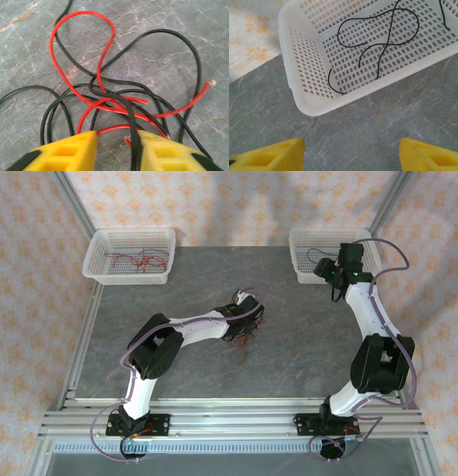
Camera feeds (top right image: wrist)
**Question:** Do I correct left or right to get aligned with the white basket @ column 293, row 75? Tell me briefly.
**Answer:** To center on the white basket @ column 293, row 75, the arm must translate left.

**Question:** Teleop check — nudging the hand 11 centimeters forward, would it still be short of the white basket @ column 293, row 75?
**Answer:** Yep

